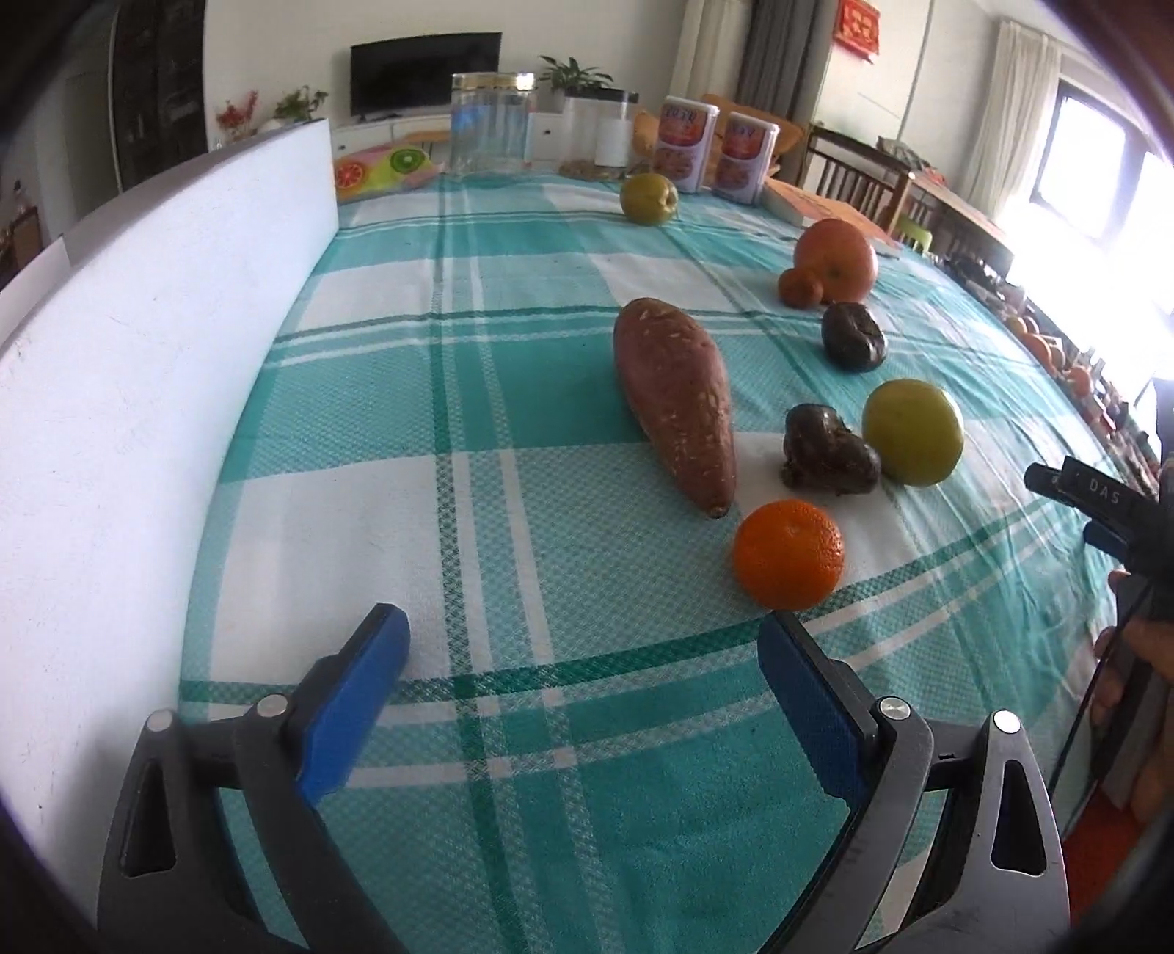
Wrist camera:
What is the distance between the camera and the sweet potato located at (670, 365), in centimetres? ~14.8 cm
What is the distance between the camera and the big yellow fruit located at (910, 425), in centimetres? ~15.2 cm
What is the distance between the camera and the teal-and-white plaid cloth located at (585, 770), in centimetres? ~9.6 cm
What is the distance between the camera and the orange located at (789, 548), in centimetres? ~11.5 cm
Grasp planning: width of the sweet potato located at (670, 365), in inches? ~1.3 in
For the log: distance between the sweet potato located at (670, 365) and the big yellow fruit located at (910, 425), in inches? ~4.3 in
